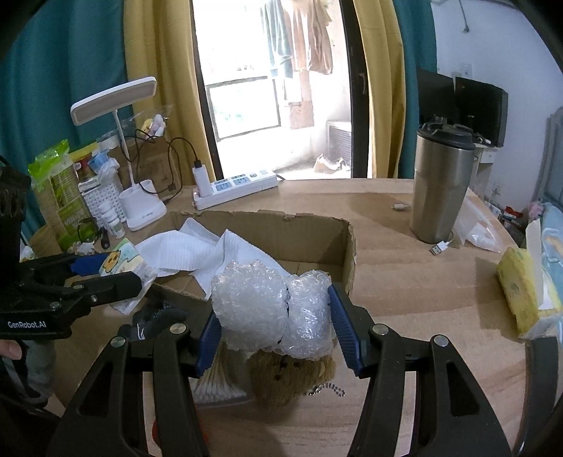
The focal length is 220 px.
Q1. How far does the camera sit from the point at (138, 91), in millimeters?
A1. 246 mm

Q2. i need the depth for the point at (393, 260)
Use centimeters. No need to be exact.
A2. 26 cm

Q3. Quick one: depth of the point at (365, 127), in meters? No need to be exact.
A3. 1.07 m

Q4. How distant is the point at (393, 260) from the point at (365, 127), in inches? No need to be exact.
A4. 42 in

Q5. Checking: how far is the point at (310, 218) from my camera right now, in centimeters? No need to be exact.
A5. 24 cm

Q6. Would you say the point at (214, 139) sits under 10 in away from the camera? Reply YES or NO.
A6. NO

